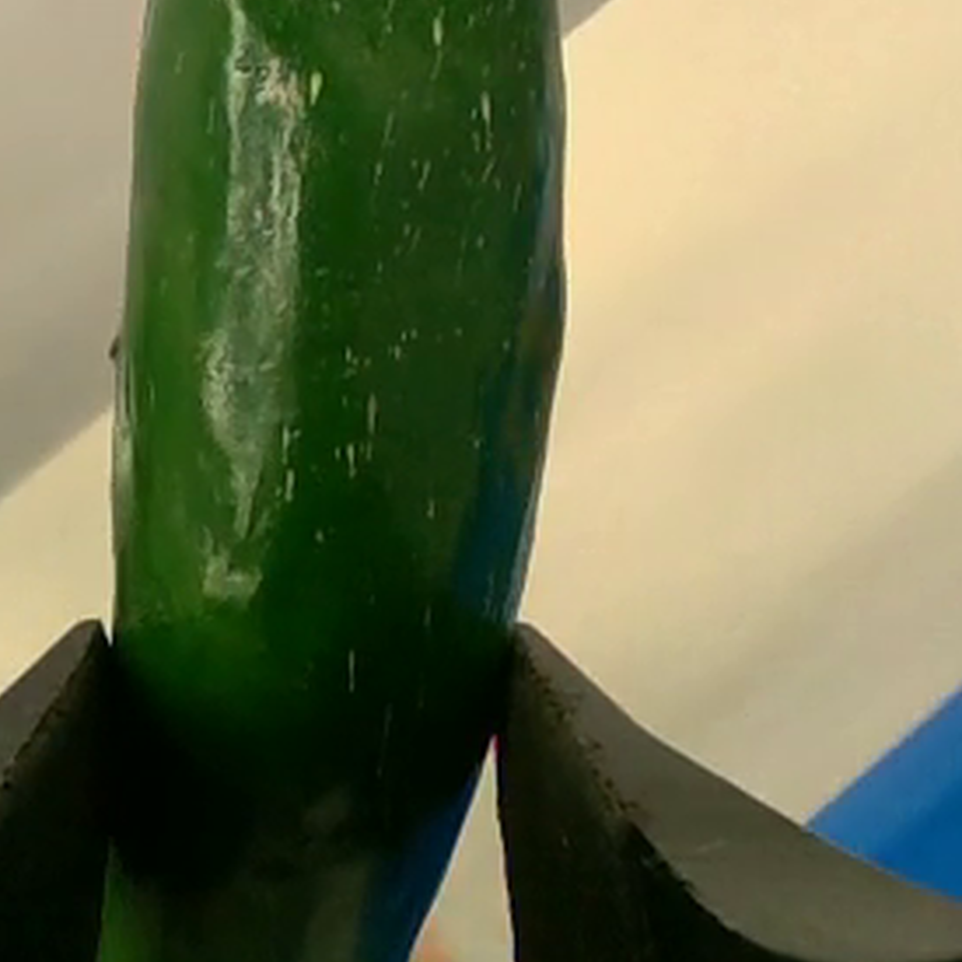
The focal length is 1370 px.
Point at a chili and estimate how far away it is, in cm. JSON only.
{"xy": [334, 358], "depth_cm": 11.5}
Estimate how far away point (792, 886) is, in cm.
8.2
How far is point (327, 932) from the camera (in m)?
0.142
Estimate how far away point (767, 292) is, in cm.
53.9
